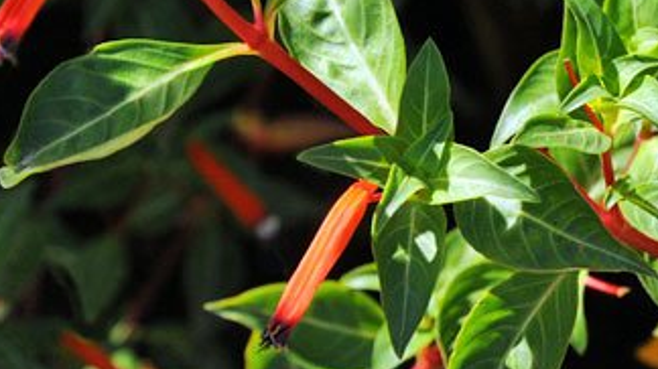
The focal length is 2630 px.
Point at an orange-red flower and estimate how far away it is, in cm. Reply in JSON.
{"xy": [319, 260], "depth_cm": 31.8}
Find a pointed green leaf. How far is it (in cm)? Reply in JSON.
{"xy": [106, 102], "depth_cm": 31.5}
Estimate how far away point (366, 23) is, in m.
0.332
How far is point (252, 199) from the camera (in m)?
0.442
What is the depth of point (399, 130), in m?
0.328
